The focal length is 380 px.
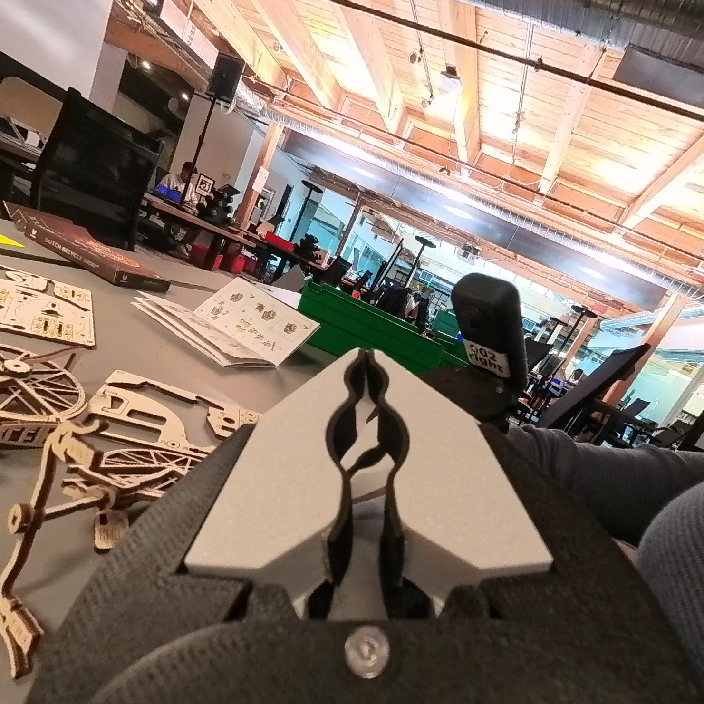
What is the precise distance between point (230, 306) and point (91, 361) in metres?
0.269

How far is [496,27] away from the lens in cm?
372.5

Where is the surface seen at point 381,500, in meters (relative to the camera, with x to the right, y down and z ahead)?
(0.024, 0.117, 0.286)

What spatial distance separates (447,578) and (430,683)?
2.2 centimetres

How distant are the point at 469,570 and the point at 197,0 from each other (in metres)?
7.224

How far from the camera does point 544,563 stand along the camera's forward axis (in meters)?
0.060

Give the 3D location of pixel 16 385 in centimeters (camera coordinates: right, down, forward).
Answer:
(-17.4, 2.0, 20.9)

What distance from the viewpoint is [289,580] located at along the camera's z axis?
0.205 ft

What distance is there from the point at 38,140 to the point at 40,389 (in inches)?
122.24

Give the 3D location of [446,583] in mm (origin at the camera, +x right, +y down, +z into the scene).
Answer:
(17, 42, 64)

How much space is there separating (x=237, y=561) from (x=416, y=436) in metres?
0.047

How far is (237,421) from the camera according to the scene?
0.304 metres

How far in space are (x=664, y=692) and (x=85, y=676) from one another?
3.00 inches

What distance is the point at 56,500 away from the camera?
170mm

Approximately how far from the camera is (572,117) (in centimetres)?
395.7

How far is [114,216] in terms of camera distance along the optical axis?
217.2 centimetres

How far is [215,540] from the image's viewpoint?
6.6cm

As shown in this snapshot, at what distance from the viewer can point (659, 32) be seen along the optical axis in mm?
2040
